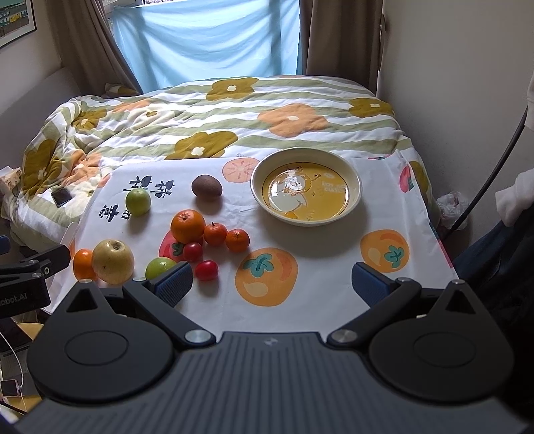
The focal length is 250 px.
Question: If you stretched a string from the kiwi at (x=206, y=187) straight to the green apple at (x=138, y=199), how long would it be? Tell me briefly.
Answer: It comes to 135 millimeters.

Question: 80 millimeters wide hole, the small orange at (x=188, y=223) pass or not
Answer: Yes.

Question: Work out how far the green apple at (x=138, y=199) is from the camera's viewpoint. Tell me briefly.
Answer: Looks like 419 millimeters.

